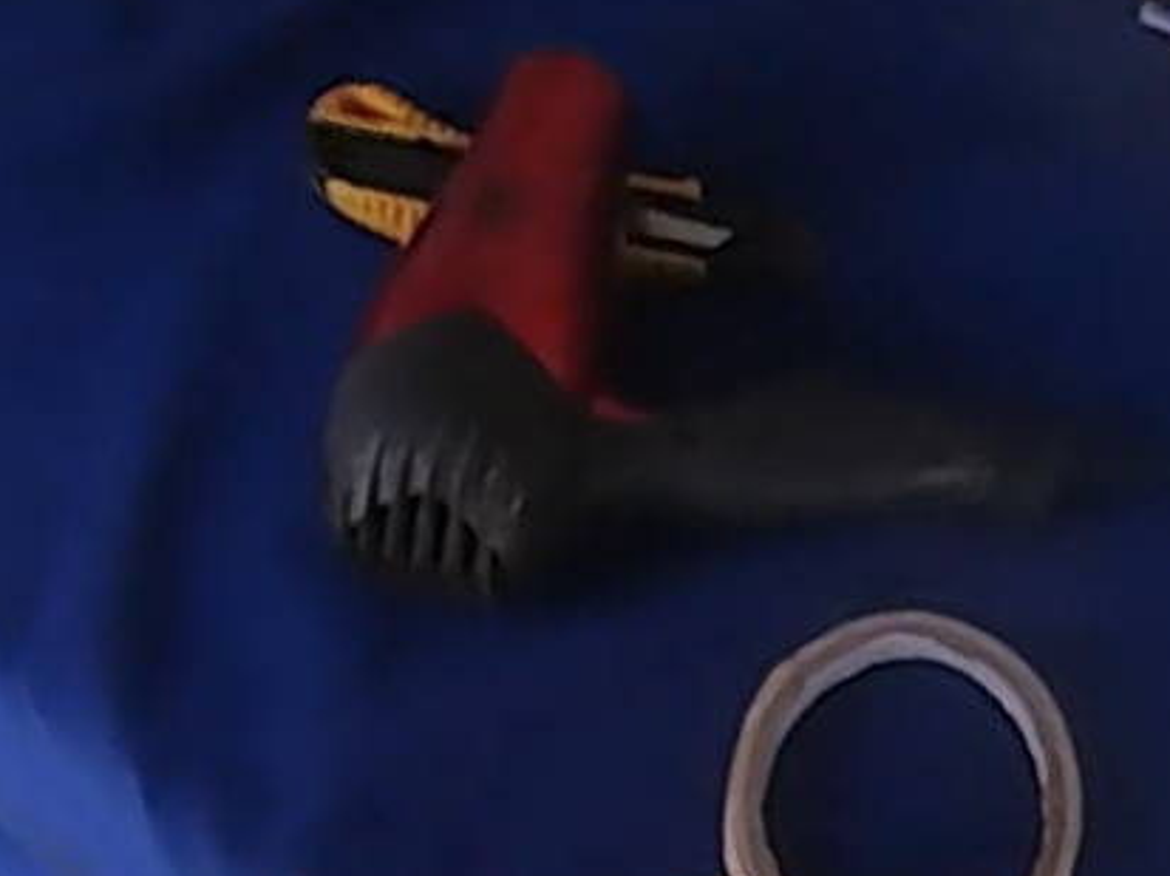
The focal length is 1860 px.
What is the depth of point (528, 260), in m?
0.46
